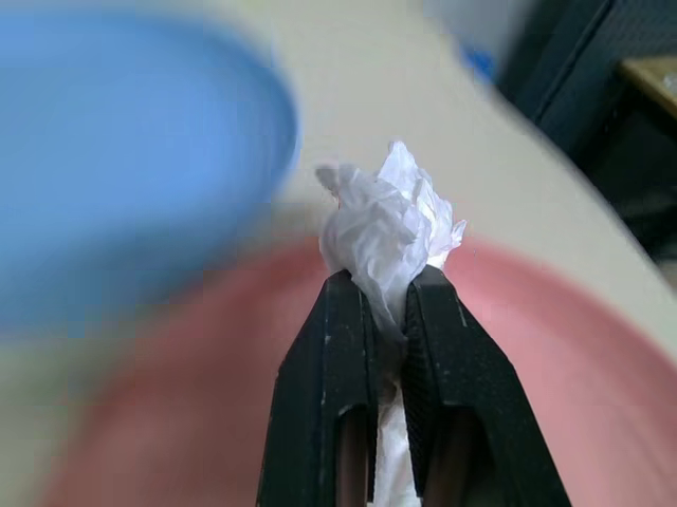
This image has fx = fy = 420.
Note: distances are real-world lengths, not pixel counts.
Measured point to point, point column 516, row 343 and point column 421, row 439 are 12.1 centimeters apart.
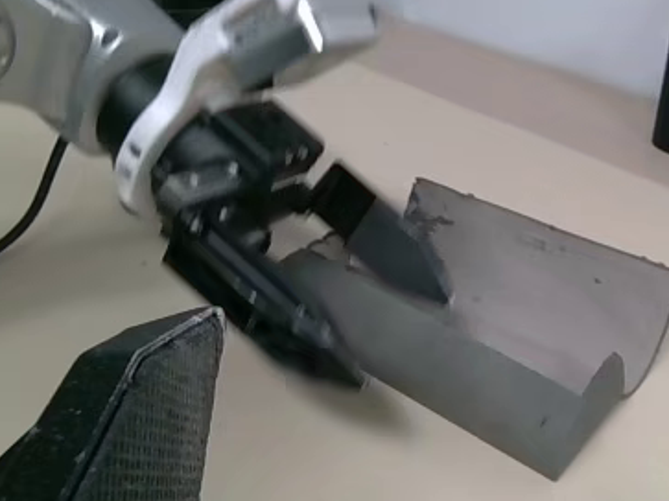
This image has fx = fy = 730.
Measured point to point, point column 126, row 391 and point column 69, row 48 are 25.2 centimeters apart.
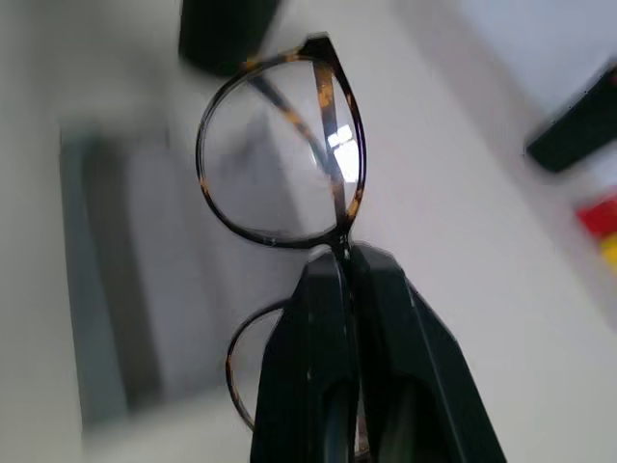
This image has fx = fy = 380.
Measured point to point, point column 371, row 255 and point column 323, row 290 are 1.6 centimeters apart.
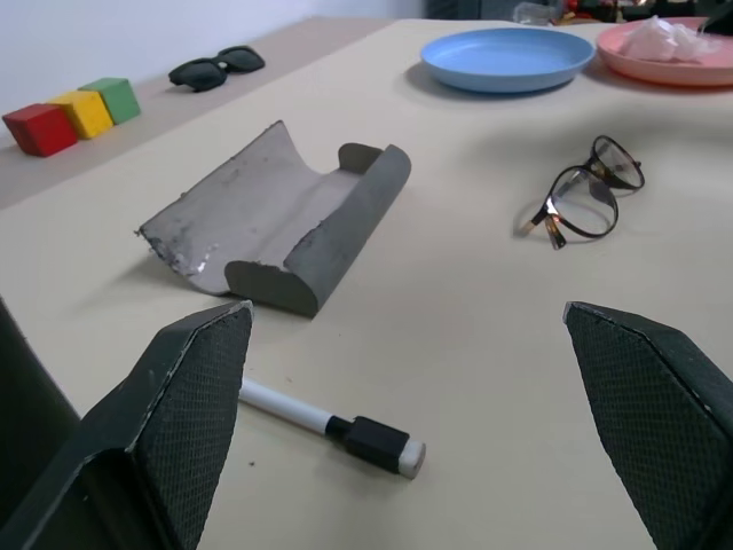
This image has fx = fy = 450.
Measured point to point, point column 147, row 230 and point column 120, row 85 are 36.3 centimeters apart.
